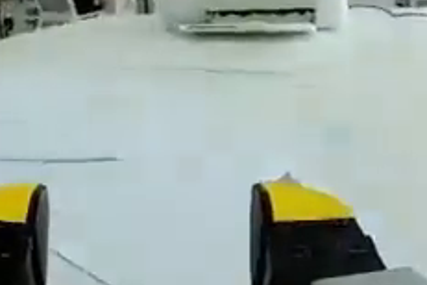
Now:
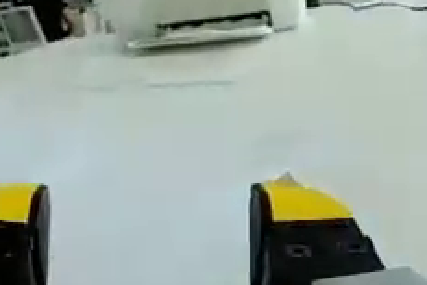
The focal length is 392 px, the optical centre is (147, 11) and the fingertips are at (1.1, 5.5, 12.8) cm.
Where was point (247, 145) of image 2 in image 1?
[280, 141]
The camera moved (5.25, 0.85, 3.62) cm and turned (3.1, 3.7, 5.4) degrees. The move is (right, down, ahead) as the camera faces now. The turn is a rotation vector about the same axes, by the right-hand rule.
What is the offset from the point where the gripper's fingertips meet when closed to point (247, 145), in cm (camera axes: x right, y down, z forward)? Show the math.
Match in image 1: (280, 141)
Lens distortion: too large to triangulate
Estimated depth ~ 25.6 cm
Right of the camera ~ 7.0 cm
Down from the camera ~ 9.4 cm
Offset = (right, down, depth) - fingertips = (7.0, 9.4, 25.6) - (1.1, 5.5, 12.8) = (5.9, 3.9, 12.8) cm
Between the fingers? no
